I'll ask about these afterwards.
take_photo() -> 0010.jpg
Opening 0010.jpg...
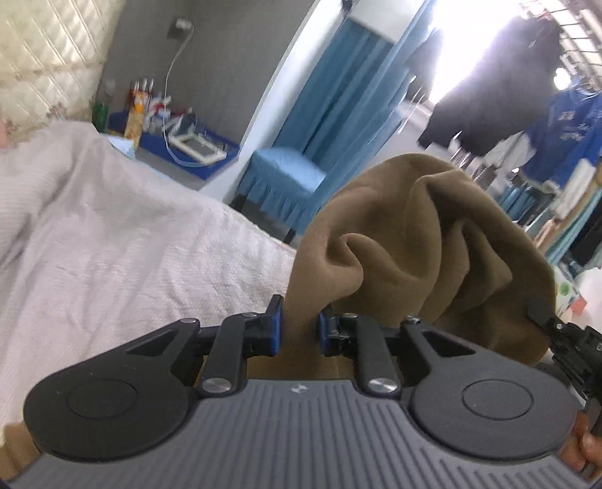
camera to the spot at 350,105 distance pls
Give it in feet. 5.8 feet
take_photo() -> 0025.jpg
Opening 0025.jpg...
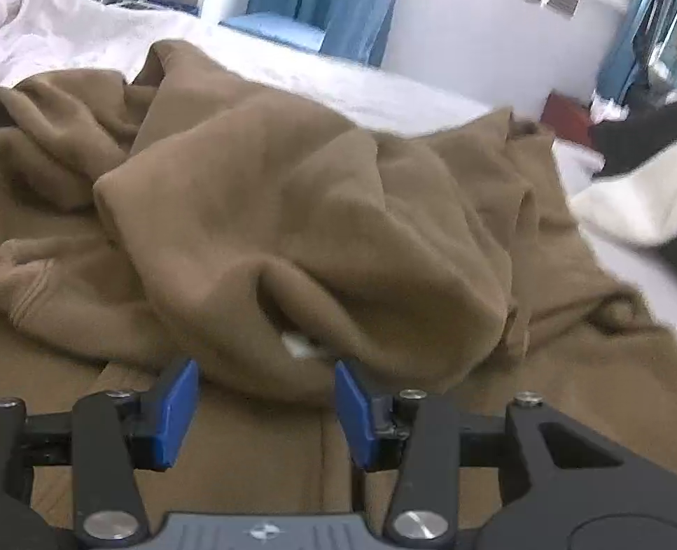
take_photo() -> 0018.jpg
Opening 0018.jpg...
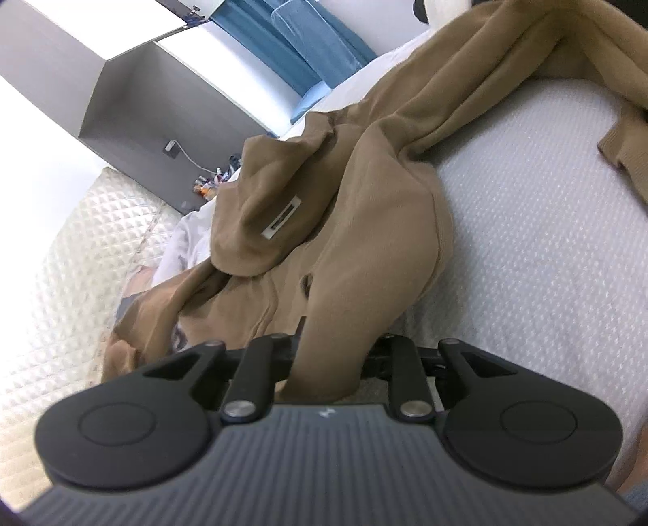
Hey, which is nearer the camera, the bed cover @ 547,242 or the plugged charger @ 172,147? the bed cover
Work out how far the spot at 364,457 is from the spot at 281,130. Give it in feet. 5.5 feet
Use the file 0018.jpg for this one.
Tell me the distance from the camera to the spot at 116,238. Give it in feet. 3.3 feet
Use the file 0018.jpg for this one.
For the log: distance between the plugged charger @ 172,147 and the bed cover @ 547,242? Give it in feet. 5.8 feet
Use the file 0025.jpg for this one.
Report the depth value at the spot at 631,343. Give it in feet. 1.0 feet
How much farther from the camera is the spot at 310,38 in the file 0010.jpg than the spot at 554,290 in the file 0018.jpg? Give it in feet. 3.0 feet
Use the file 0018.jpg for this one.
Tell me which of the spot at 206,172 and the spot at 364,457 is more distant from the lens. the spot at 206,172
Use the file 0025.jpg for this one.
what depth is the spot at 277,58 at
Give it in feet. 2.5 feet
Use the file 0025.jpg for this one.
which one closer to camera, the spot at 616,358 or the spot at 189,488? the spot at 189,488
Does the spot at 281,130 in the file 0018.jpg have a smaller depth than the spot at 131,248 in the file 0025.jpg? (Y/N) N
